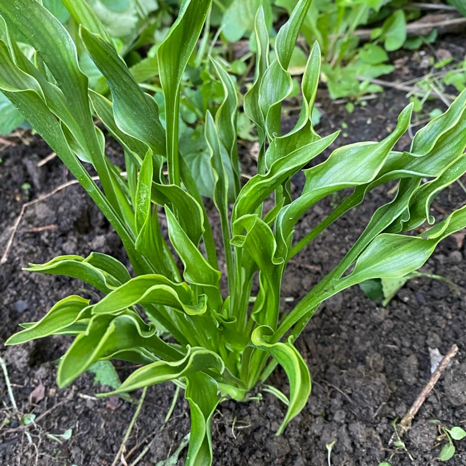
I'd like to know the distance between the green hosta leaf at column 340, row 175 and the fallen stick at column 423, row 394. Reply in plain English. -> The straight-line distance between the green hosta leaf at column 340, row 175 and the fallen stick at column 423, row 394 is 0.228 meters.
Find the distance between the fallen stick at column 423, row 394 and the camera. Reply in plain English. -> From where the picture was taken, the fallen stick at column 423, row 394 is about 0.578 meters away.
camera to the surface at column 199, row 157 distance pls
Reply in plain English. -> The estimated depth of the surface at column 199, row 157 from the camera is 0.759 meters.
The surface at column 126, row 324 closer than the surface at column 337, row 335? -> yes
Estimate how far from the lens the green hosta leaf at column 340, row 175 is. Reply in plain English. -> The depth of the green hosta leaf at column 340, row 175 is 0.468 meters.
